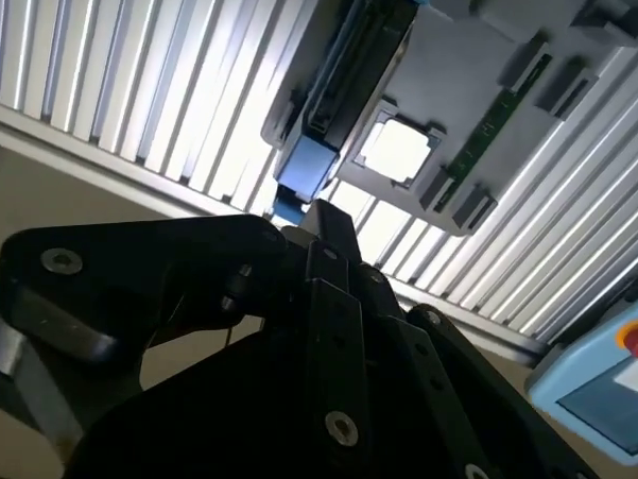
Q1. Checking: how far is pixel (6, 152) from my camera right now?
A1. Roughly 35.6 centimetres.

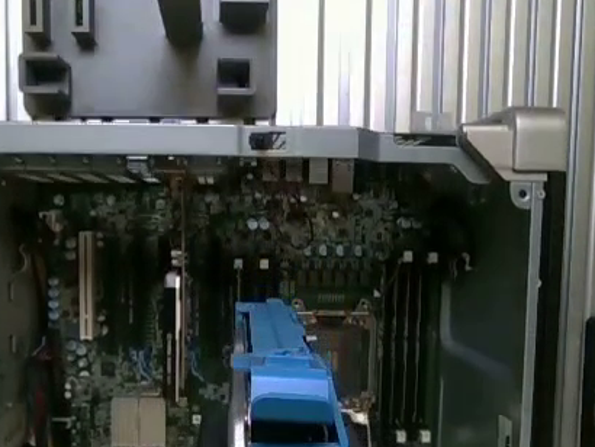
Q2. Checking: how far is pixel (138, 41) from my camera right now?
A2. Roughly 46.8 centimetres.

